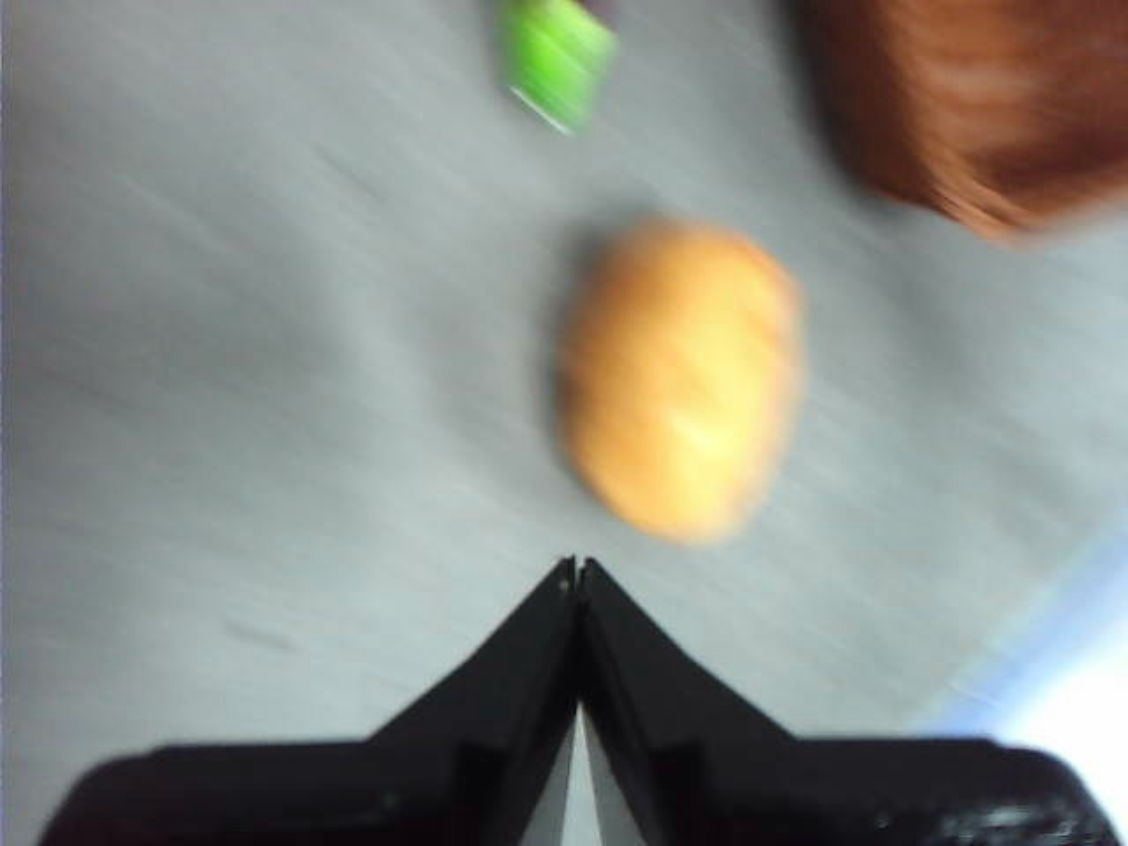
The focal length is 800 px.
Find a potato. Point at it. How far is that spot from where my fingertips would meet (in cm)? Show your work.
Where the fingertips would meet: at (576, 585), depth ~ 13.3 cm
Potato: at (679, 356), depth ~ 21.3 cm
Forward = object depth - fingertip depth = 21.3 - 13.3 = 8.0 cm
Right of the fingertips ~ 2.7 cm
Down from the fingertips ~ -4.5 cm
Total distance = sqrt(forward**2 + right**2 + down**2) = sqrt(8.0**2 + 2.7**2 + (-4.5)**2) = 9.6 cm
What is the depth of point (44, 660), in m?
0.17
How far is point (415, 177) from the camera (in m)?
0.23
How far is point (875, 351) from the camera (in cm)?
33.6
